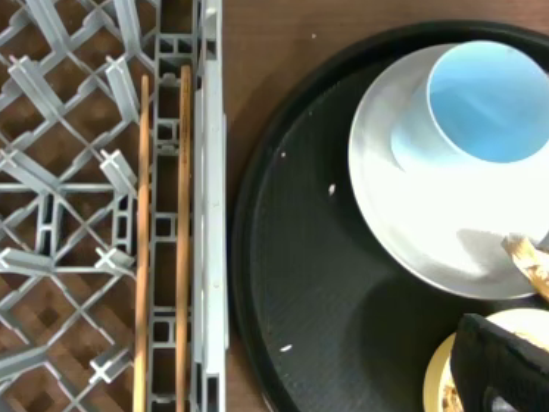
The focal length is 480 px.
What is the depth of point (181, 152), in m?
0.330
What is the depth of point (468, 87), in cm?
30.3
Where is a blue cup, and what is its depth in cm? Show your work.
Location: (476, 124)
Endpoints: (472, 43), (475, 169)
Apparent size = √((475 - 472)² + (169 - 43)²) = 126 px
Physical size ≈ 7.6 cm
Depth = focal length × physical size / apparent size = 480 × 7.6 / 126 = 29.0 cm
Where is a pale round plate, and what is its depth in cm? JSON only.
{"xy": [439, 218], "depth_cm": 34.4}
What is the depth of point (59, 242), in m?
0.317
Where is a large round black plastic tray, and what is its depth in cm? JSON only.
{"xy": [345, 325], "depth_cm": 32.4}
